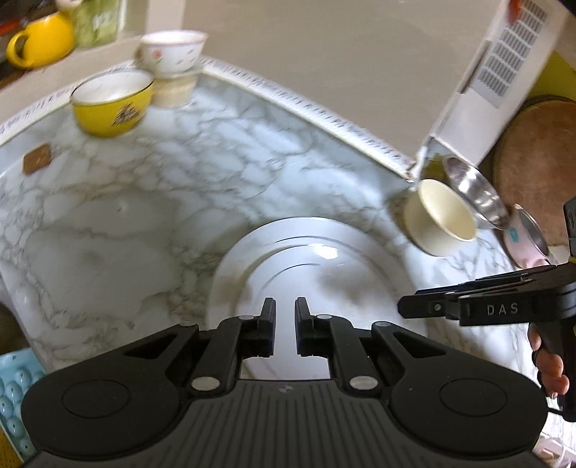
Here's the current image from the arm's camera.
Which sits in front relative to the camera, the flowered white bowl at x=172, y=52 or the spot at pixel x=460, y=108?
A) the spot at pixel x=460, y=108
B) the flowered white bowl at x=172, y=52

B)

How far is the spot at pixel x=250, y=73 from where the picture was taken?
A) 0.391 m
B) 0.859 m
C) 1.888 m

A)

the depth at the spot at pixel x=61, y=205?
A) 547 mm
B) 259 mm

B)

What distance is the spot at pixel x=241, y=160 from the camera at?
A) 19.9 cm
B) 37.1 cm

B)

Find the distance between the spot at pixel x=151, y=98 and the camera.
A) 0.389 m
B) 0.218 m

A)

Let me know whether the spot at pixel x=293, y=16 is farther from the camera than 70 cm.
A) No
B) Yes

A)

